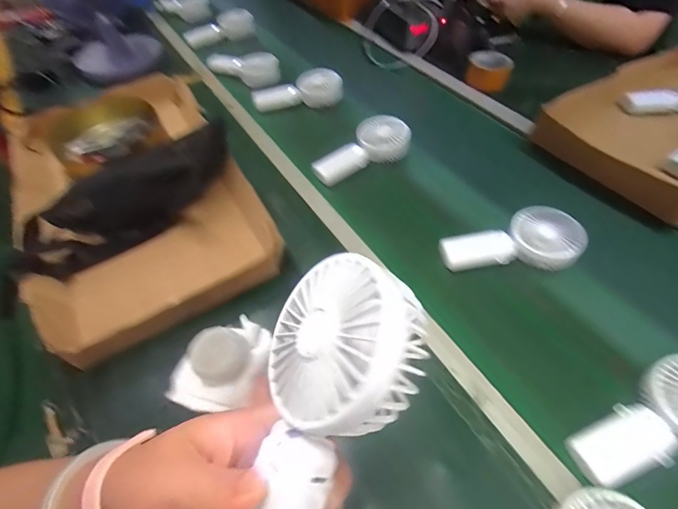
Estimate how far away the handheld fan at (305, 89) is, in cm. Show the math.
Edges: (251, 93), (343, 86)
Physical span ~ 20.5 cm
Span in the image = sqrt((343 - 251)**2 + (93 - 86)**2) = 92 px
Focal length ~ 380 px
Depth = focal length * physical span / span in the image = 380 * 20.5 / 92 = 84.7 cm
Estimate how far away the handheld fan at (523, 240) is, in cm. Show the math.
Edges: (439, 240), (588, 238)
Physical span ~ 20.9 cm
Span in the image = sqrt((588 - 439)**2 + (240 - 238)**2) = 149 px
Depth = focal length * physical span / span in the image = 380 * 20.9 / 149 = 53.3 cm
